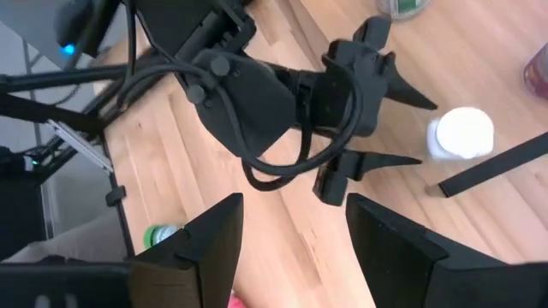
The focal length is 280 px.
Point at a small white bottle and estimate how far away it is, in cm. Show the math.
Location: (461, 132)
Edges: (458, 108), (462, 159)
Apparent size = √((462 − 458)² + (159 − 108)²) = 51 px
Physical size ≈ 4.3 cm
Distance = focal length × physical size / apparent size = 280 × 4.3 / 51 = 23.6 cm
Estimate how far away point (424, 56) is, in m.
0.32
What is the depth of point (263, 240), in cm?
42.5
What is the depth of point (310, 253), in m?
0.39
